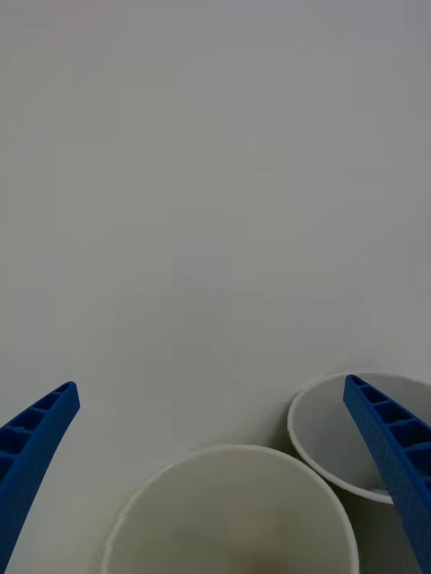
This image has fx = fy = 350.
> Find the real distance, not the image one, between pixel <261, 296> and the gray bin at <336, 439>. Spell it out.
twenty-three centimetres
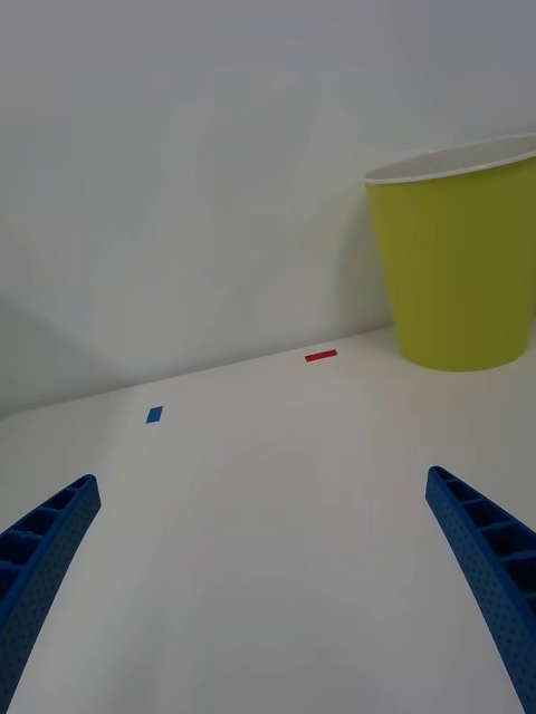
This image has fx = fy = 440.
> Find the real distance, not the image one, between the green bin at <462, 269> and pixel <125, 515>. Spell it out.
forty-two centimetres
